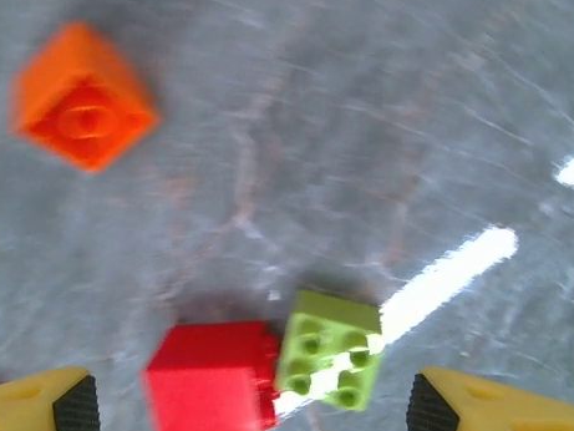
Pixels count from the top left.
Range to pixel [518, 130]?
6.3 in
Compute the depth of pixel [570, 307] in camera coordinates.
6.8 in
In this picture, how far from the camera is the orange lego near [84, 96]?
5.7 in
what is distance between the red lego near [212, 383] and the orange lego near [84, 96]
4.0 in
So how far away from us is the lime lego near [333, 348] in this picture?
6.5 in
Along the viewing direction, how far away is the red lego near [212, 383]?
6.3 in
